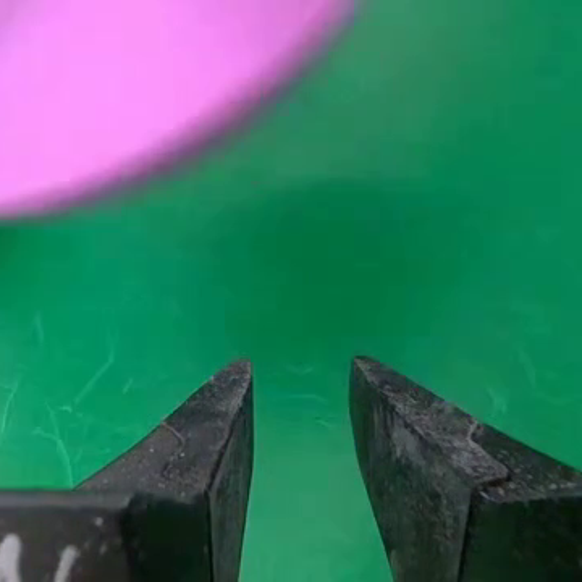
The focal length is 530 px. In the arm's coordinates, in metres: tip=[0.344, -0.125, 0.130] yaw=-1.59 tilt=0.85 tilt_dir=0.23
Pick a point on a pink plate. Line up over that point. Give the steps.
Pink plate: at (29, 99)
Where the gripper would land: (364, 476)
Gap right in the image ≈ -0.091 m
Gap up in the image ≈ 0.109 m
Image right, in the arm's axes = (cos(yaw), sin(yaw)) = (cos(-1.59), sin(-1.59)) = (-0.019, -1.000)
Image up, in the arm's axes = (-sin(yaw), cos(yaw)) = (1.000, -0.019)
Move = gap right * image right + gap up * image up = -0.091 * (-0.019, -1.000) + 0.109 * (1.000, -0.019) = (0.111, 0.089) m
Goal = tip + move = (0.344, -0.125) + (0.111, 0.089) = (0.455, -0.036) m
Distance to move = sqrt(0.111^2 + 0.089^2) = 0.142 m
Already lined up (within 0.02 m)? 0.142 >= 0.02, so no
